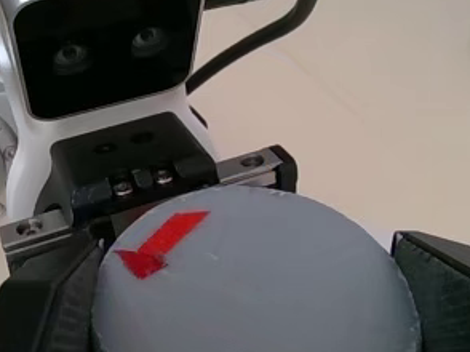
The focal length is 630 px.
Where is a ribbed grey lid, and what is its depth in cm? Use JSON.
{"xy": [251, 317], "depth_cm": 9.0}
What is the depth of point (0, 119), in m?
0.215
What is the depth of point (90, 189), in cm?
14.9
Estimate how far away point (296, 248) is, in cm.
10.1
